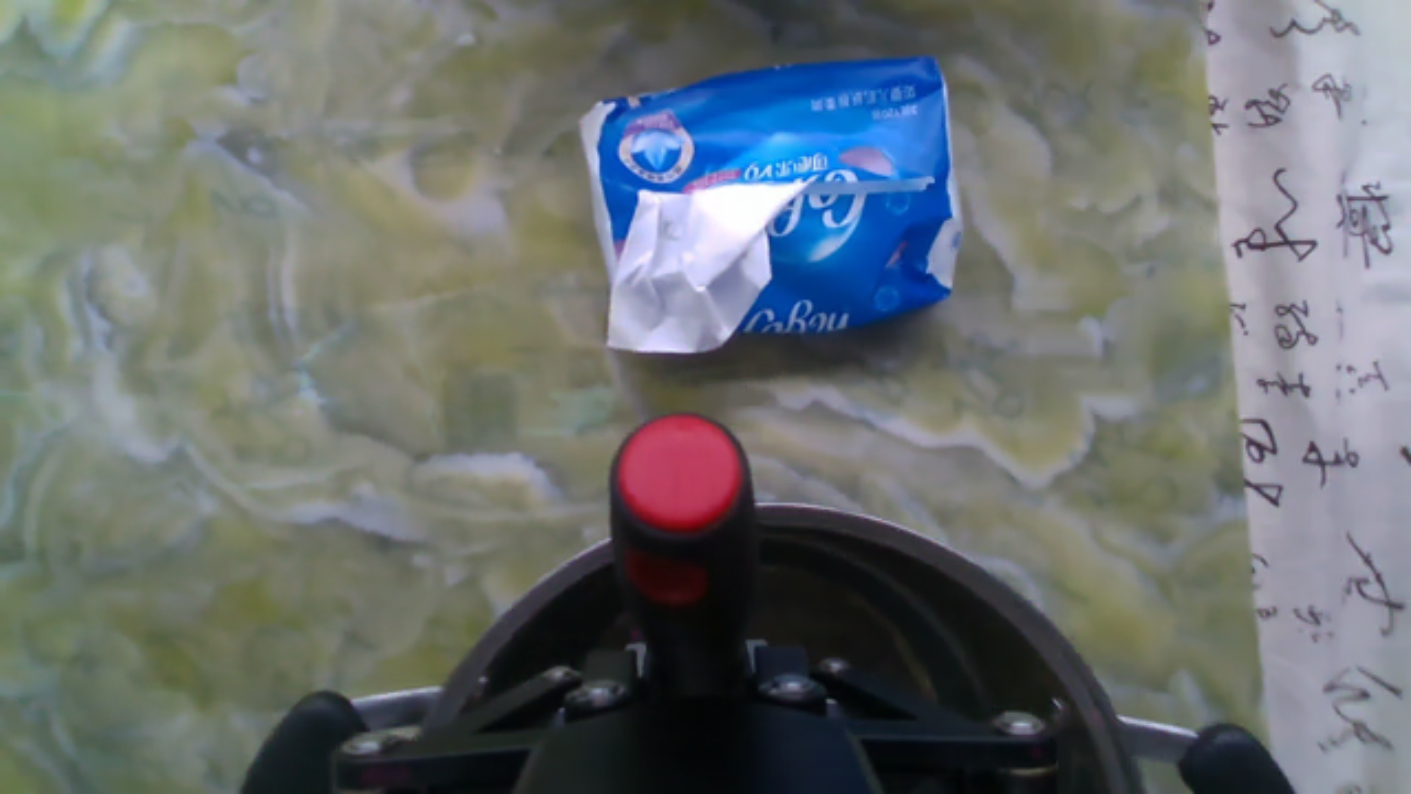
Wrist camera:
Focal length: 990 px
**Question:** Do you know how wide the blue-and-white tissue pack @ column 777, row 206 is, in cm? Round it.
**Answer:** Somewhere near 14 centimeters.

